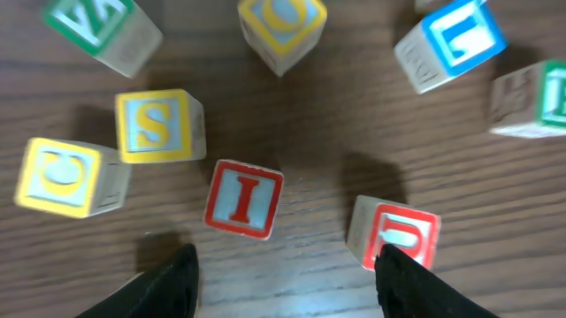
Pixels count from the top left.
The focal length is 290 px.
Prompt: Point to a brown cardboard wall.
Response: no brown cardboard wall in view

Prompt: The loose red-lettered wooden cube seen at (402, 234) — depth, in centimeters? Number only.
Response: 12.6

